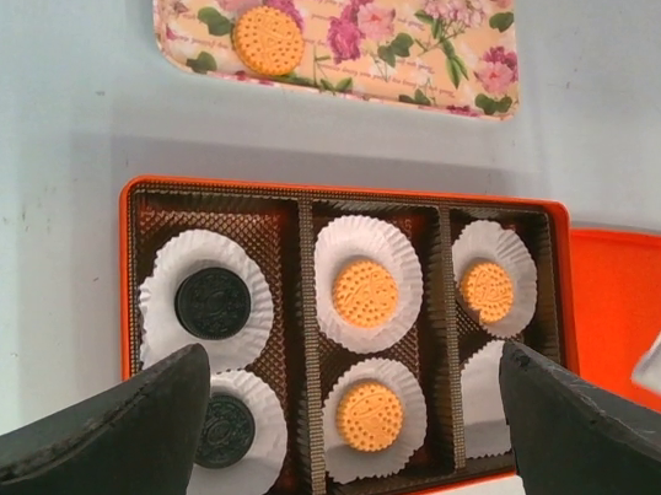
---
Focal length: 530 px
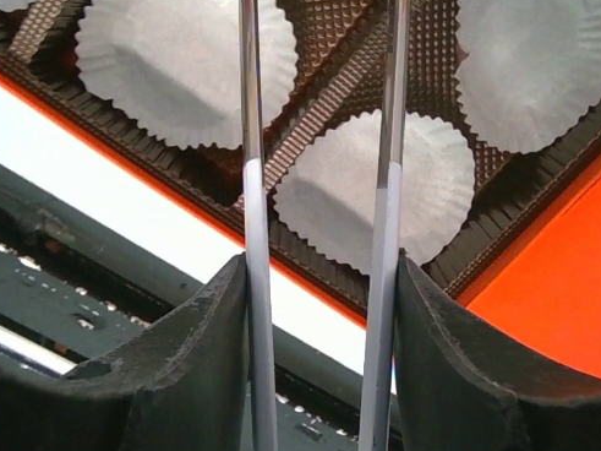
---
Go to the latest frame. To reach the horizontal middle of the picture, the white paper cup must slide right.
